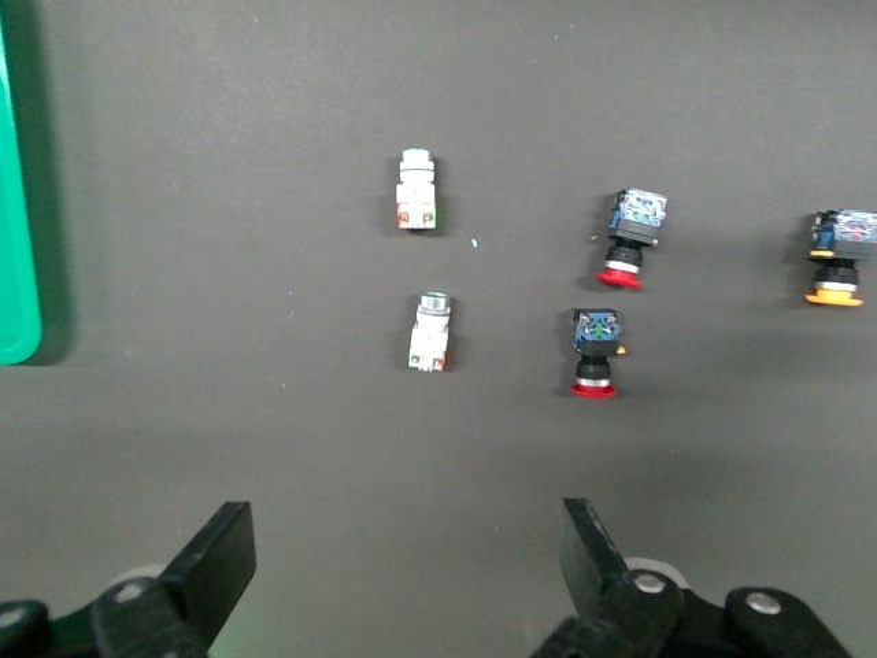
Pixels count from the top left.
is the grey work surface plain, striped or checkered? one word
plain

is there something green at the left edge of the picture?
yes, part of a green object

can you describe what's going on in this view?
a grey surface is seen from above with a few small parts spread out on it, including two mostly white pieces and three dark ones with brightly coloured ends. part of a green object pokes in at the left edge, and two black gripper fingers show at the bottom.

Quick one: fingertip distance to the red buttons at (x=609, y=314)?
0.323 meters

